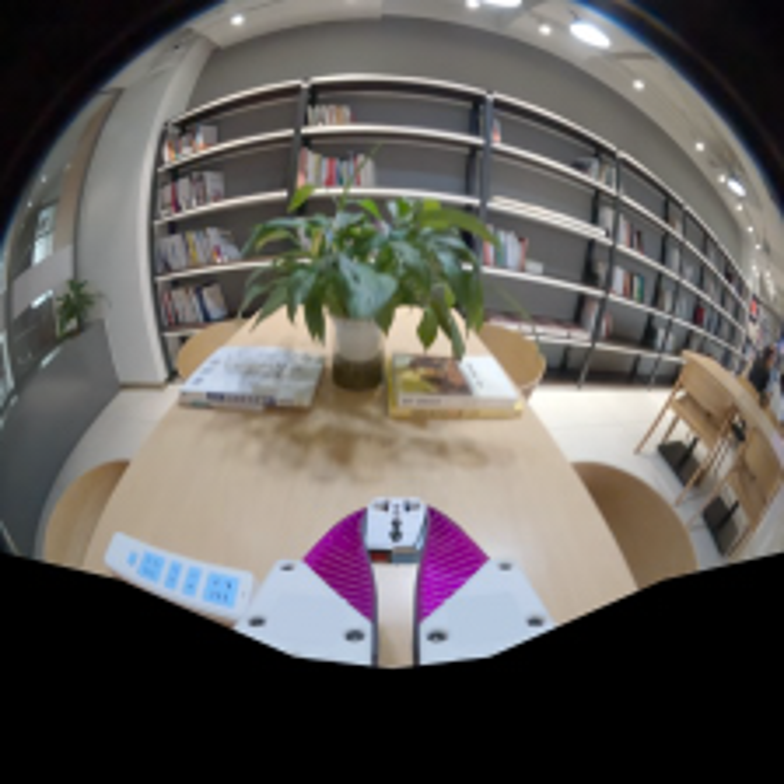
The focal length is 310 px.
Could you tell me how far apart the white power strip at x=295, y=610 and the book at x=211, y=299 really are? 217.4 cm
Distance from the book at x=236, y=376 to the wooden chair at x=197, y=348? 43.6 cm
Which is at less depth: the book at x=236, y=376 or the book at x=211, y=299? the book at x=236, y=376
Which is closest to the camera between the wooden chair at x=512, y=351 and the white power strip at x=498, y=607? the white power strip
